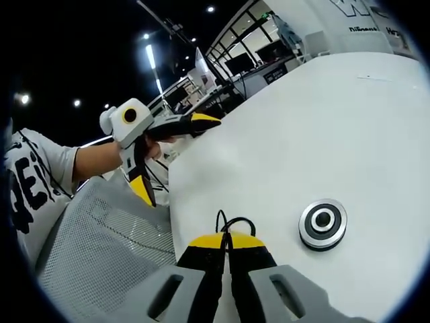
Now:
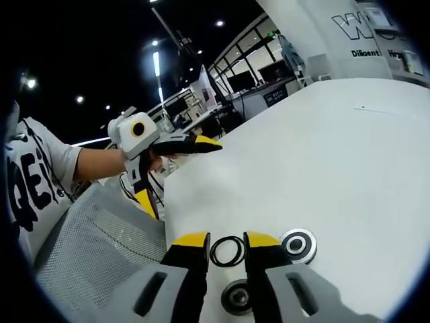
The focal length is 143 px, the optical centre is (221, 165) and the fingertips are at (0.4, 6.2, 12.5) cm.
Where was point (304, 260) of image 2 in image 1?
[334, 240]
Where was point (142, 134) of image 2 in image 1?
[134, 120]
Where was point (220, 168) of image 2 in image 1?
[222, 148]
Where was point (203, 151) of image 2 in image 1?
[200, 129]
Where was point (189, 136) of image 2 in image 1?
[185, 116]
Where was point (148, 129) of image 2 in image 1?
[140, 115]
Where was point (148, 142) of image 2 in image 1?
[142, 129]
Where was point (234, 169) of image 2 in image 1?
[237, 148]
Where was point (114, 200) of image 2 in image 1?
[114, 191]
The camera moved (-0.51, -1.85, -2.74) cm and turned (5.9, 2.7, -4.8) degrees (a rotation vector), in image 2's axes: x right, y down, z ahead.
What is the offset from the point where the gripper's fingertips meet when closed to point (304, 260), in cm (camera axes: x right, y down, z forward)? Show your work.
Match in image 1: (334, 240)
Lens distortion: too large to triangulate
Depth by eye ≈ 9.5 cm
Right of the camera ≈ 7.8 cm
Down from the camera ≈ 9.0 cm
Offset = (right, down, depth) − fingertips = (7.8, 9.0, 9.5) − (0.4, 6.2, 12.5) = (7.4, 2.8, -3.0) cm
Between the fingers? no
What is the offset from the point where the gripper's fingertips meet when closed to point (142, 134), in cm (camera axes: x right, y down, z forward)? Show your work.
Match in image 1: (134, 120)
Lens distortion: too large to triangulate
Depth by eye ≈ 22.0 cm
Right of the camera ≈ -14.1 cm
Down from the camera ≈ -5.5 cm
Offset = (right, down, depth) − fingertips = (-14.1, -5.5, 22.0) − (0.4, 6.2, 12.5) = (-14.5, -11.7, 9.5) cm
Between the fingers? no
